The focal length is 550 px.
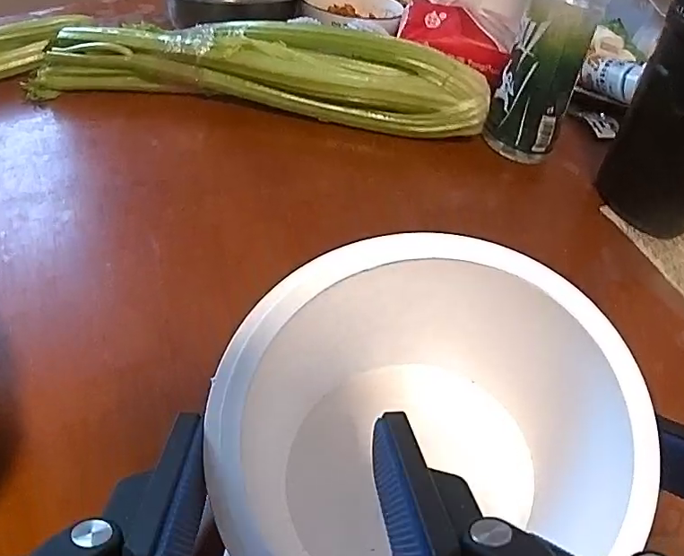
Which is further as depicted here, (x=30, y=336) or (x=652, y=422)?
(x=30, y=336)

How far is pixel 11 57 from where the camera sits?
1.393 feet

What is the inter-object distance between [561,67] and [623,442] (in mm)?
362

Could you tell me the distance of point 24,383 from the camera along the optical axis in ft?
0.78

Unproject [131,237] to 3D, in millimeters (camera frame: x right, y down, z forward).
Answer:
(-130, -26, 322)

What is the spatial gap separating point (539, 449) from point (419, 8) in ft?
1.51

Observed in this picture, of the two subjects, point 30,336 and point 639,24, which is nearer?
point 30,336

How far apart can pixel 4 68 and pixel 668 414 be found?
61.0 centimetres

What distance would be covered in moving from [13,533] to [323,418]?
6.25 inches

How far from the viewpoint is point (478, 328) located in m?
0.15

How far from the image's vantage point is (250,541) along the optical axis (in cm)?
9.6

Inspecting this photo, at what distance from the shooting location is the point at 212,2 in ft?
1.56

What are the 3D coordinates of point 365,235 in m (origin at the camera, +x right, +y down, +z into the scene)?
(0.015, -0.028, 0.359)

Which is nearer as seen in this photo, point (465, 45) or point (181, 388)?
point (181, 388)

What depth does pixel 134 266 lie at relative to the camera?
306mm

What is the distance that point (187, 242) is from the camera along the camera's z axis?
327mm

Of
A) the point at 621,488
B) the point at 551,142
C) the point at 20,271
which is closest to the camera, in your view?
the point at 621,488

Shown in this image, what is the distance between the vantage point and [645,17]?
637 millimetres

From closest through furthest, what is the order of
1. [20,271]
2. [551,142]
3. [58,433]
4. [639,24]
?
[58,433] < [20,271] < [551,142] < [639,24]

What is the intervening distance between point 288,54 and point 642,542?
1.376 feet

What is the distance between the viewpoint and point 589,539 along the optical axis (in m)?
0.11

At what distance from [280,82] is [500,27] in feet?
0.75

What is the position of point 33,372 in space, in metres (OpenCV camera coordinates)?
(-0.155, 0.048, 0.245)
